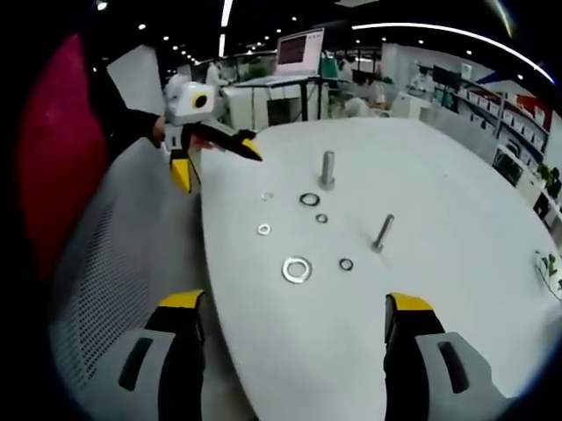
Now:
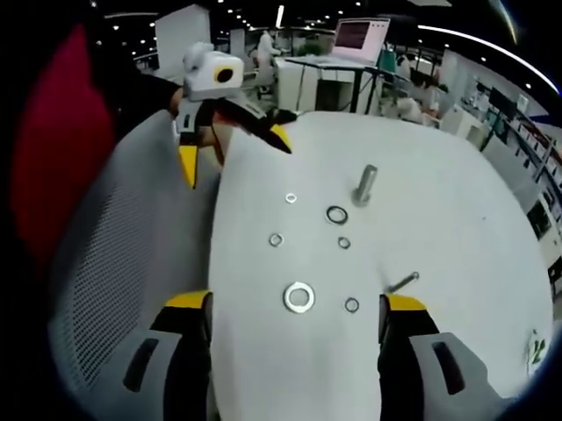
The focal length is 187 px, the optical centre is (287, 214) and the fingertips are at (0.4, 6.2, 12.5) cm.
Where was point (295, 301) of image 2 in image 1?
[294, 273]
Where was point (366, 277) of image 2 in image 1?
[350, 240]
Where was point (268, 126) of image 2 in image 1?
[240, 141]
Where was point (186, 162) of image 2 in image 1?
[181, 172]
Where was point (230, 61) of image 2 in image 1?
[204, 89]
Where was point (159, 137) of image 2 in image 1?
[144, 159]
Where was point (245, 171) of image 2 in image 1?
[223, 183]
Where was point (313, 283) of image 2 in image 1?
[306, 256]
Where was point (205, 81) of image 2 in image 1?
[185, 107]
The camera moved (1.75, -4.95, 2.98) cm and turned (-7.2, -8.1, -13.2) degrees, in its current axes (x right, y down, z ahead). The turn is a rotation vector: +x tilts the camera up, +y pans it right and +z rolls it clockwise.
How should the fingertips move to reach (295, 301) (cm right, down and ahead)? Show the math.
Match in image 1: (294, 273)
Lens distortion: too large to triangulate
Depth by eye ≈ 19.1 cm
Right of the camera ≈ 0.9 cm
Down from the camera ≈ 9.7 cm
From the fingertips = (right, down, depth) - fingertips = (0.9, 9.7, 19.1) - (0.4, 6.2, 12.5) = (0.5, 3.5, 6.6) cm
Is that point where the fingertips would close? no
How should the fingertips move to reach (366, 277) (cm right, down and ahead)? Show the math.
Match in image 1: (350, 240)
Lens distortion: too large to triangulate
Depth by eye ≈ 20.8 cm
Right of the camera ≈ 9.9 cm
Down from the camera ≈ 7.9 cm
From the fingertips = (right, down, depth) - fingertips = (9.9, 7.9, 20.8) - (0.4, 6.2, 12.5) = (9.5, 1.7, 8.3) cm
Is that point where the fingertips would close? no
